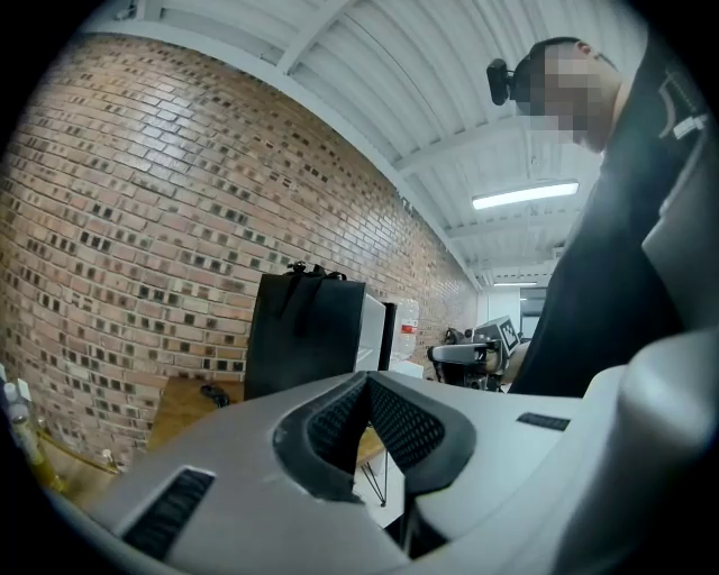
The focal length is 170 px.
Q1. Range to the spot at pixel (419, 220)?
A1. about 201.3cm

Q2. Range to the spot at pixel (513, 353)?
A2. about 24.5cm

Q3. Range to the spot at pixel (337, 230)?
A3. about 109.3cm

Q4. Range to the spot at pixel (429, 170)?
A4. about 178.5cm

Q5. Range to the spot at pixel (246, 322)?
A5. about 69.3cm

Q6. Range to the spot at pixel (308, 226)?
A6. about 93.9cm

